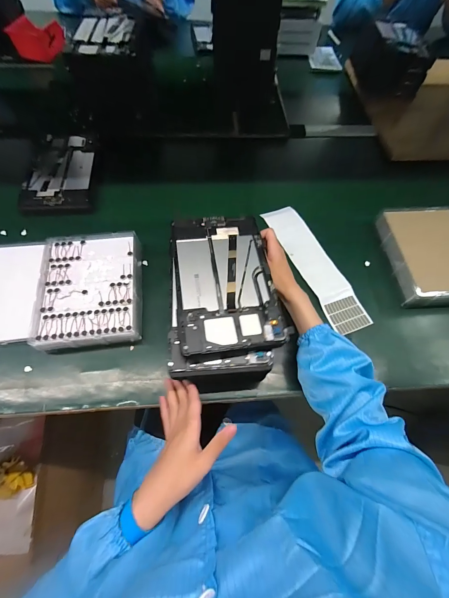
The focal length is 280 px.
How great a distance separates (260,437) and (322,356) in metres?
0.249

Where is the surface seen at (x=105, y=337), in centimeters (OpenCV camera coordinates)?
(-19.7, 6.3, 45.5)

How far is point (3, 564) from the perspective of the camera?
729mm

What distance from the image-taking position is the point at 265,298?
42.4 centimetres

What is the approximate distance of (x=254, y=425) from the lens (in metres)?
0.576

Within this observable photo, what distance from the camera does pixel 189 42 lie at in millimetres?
932

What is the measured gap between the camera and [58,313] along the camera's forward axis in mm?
468

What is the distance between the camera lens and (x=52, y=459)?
2.369 feet

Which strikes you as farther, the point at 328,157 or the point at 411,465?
the point at 328,157

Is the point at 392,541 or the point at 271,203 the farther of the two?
the point at 271,203

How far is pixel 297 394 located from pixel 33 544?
0.727m

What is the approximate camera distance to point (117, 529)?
309mm

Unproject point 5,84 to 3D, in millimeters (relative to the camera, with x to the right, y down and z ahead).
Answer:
(-864, -846, 1085)

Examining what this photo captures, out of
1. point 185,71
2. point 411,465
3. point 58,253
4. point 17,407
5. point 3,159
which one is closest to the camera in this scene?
point 411,465

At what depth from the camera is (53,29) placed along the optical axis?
2.734 feet

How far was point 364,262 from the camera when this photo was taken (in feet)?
1.927

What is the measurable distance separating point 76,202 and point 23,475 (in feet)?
2.562

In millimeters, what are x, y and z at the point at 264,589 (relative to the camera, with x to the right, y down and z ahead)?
(28, 205, 193)

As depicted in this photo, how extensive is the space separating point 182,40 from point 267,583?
131.1 centimetres

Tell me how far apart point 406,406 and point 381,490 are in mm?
894

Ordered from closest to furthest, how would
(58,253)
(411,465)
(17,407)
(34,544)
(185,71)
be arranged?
(411,465) → (17,407) → (58,253) → (34,544) → (185,71)

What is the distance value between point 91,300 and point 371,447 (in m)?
0.465

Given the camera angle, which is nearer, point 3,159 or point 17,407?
point 17,407
